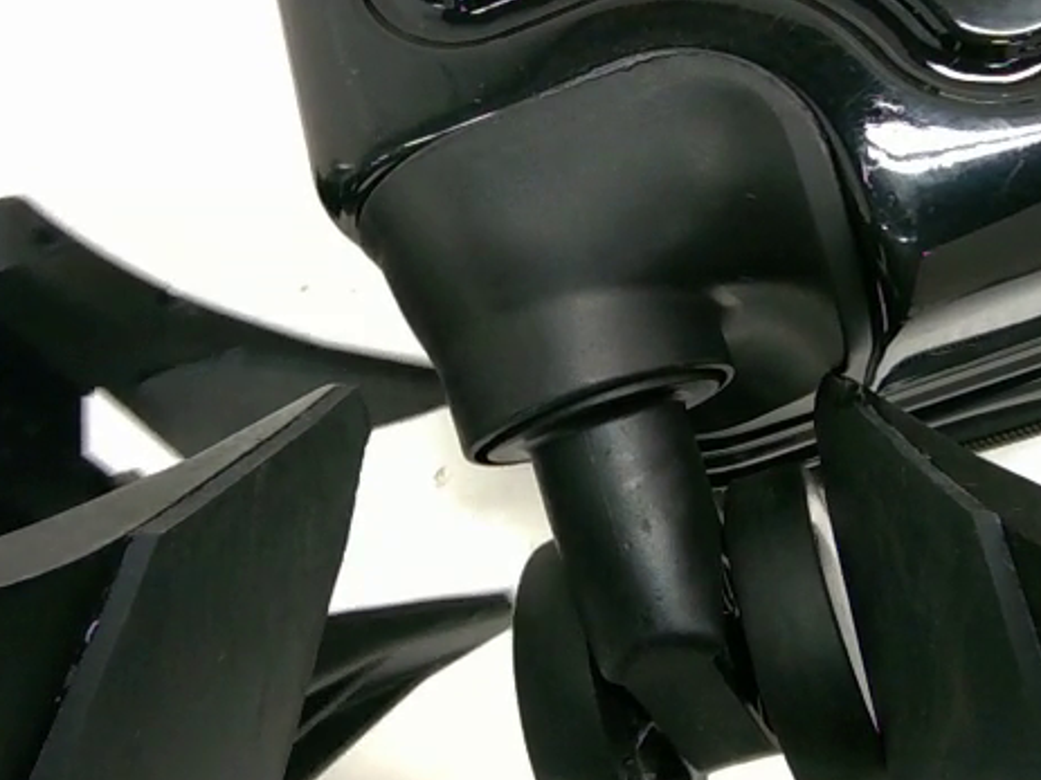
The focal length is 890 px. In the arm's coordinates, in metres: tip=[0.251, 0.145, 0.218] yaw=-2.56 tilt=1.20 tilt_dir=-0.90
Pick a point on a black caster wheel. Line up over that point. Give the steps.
Black caster wheel: pixel (812, 700)
Spot straight below the gripper: (589, 400)
Gap right in the picture ≈ 0.034 m
Gap up in the picture ≈ -0.045 m
Picture right, in the arm's axes = (cos(yaw), sin(yaw)) = (cos(-2.56), sin(-2.56)) = (-0.836, -0.549)
Picture up, in the arm's axes = (-sin(yaw), cos(yaw)) = (0.549, -0.836)
Move = gap right × picture right + gap up × picture up = 0.034 × (-0.836, -0.549) + (-0.045) × (0.549, -0.836) = (-0.053, 0.019) m
Target = tip + move = (0.251, 0.145) + (-0.053, 0.019) = (0.198, 0.164) m
Distance to move = √((-0.053)² + 0.019²) = 0.056 m
Lined up before the move (within 0.02 m)? 0.056 ≥ 0.02, so no
